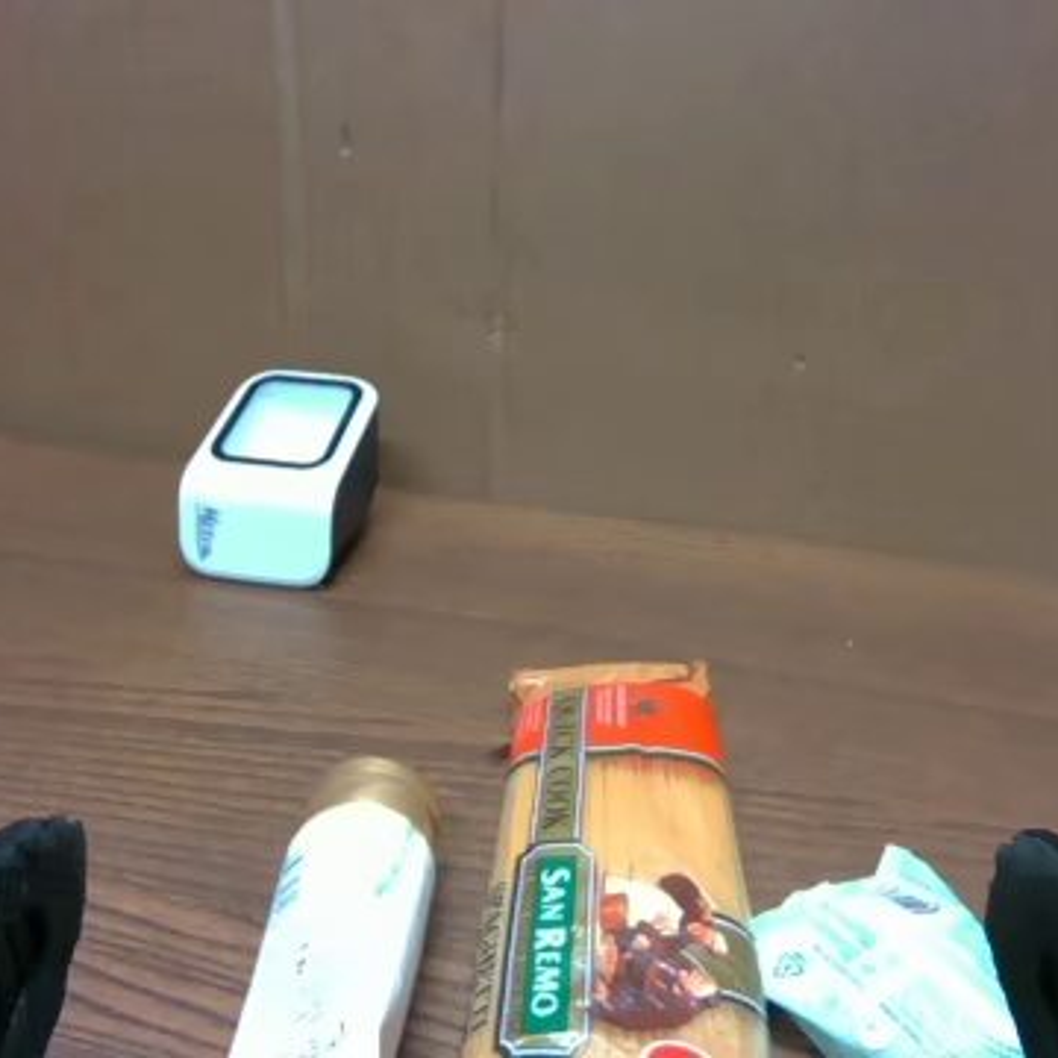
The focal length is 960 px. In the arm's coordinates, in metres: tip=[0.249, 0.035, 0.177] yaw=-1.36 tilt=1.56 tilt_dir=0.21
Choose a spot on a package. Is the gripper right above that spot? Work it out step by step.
Package: pixel (615, 953)
Where the gripper would land: below the image
Error right in the image ≈ 0.028 m
Error up in the image ≈ 0.119 m
Image right, in the arm's axes = (cos(yaw), sin(yaw)) = (cos(-1.36), sin(-1.36)) = (0.209, -0.978)
Image up, in the arm's axes = (-sin(yaw), cos(yaw)) = (0.978, 0.209)
Move = error right * image right + error up * image up = 0.028 * (0.209, -0.978) + 0.119 * (0.978, 0.209) = (0.122, -0.003) m
New position = tip + move = (0.249, 0.035) + (0.122, -0.003) = (0.371, 0.032) m
Length of the move = sqrt(0.122^2 + (-0.003)^2) = 0.122 m
Lined up (within 0.02 m)? 0.122 >= 0.02, so no
